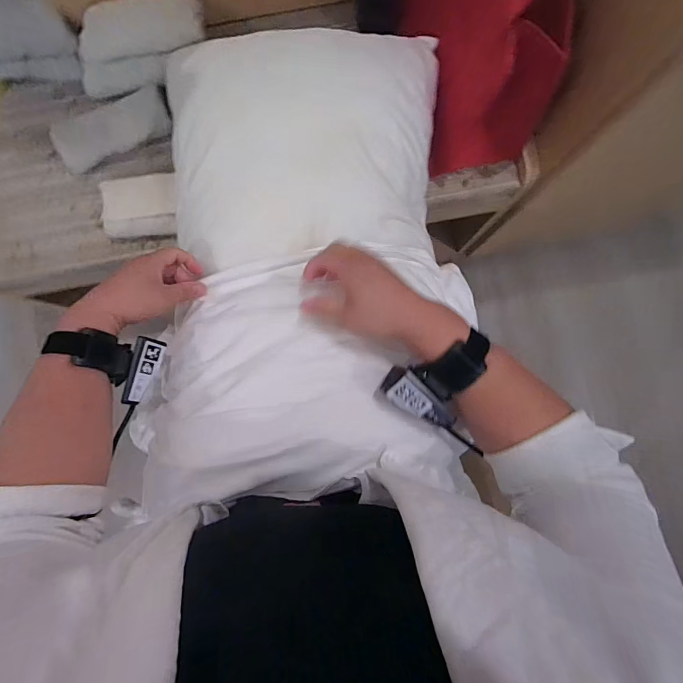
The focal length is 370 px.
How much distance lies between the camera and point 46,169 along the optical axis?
2.125ft

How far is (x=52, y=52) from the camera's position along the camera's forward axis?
0.63m

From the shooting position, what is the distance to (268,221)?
450mm

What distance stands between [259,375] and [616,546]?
1.042 feet

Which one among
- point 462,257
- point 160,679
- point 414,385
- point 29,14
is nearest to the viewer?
point 160,679

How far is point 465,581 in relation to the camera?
208mm

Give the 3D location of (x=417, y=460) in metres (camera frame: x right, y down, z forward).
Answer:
(0.078, 0.122, 0.380)

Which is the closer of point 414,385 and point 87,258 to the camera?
point 414,385

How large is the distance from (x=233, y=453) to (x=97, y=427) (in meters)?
0.13

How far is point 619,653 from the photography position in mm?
172

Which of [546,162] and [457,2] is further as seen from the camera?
[546,162]

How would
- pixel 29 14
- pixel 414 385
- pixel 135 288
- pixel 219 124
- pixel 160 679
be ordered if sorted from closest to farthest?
pixel 160 679 → pixel 414 385 → pixel 135 288 → pixel 219 124 → pixel 29 14

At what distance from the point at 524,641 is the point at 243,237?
1.423ft

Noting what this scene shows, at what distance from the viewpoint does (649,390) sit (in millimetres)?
1307

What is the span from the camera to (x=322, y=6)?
0.67 metres

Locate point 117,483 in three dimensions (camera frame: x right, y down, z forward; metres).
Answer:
(-0.319, 0.202, 0.530)

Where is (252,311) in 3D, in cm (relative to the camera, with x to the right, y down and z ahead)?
(-9.8, -3.3, 40.9)

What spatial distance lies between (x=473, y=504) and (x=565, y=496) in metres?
0.07

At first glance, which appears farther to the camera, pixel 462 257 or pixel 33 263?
pixel 462 257

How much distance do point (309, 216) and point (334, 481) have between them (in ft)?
0.97

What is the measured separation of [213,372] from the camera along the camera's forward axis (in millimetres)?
396

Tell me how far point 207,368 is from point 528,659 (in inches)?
13.54

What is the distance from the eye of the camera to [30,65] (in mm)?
630
